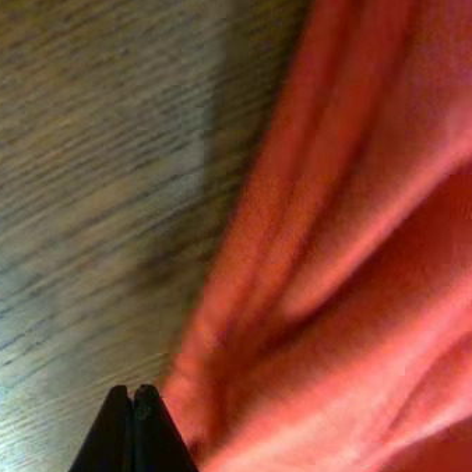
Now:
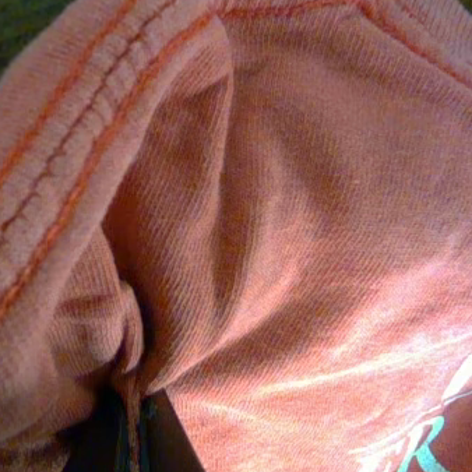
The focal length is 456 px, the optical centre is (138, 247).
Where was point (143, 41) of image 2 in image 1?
out of view
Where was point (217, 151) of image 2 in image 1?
out of view
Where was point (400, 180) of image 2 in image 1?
out of view
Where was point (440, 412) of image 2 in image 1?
out of view
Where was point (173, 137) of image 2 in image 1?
out of view
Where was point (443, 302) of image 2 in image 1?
out of view
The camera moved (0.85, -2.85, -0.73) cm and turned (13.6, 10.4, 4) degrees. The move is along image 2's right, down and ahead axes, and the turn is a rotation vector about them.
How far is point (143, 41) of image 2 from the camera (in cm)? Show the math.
Same point in image 1: out of view, so can't triangulate
Depth by eye: about 7.8 cm
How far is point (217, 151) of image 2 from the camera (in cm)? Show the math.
Same point in image 1: out of view, so can't triangulate
Depth by eye: about 9.2 cm
